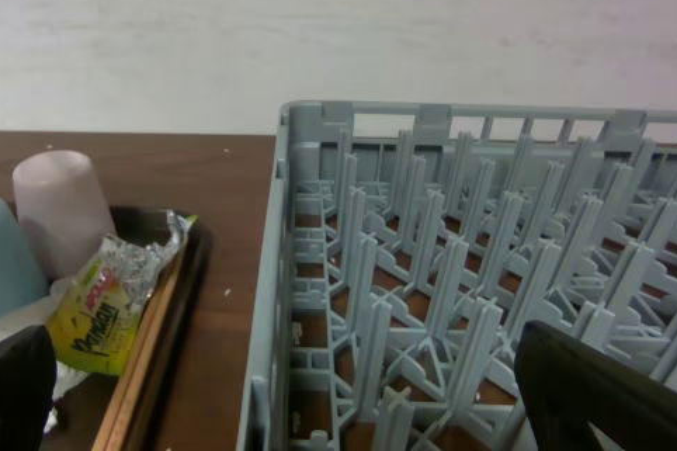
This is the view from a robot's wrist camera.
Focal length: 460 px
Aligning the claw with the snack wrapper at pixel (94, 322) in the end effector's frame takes 5 inches to the left and 5 inches down.
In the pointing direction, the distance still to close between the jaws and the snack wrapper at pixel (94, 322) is 6 inches.
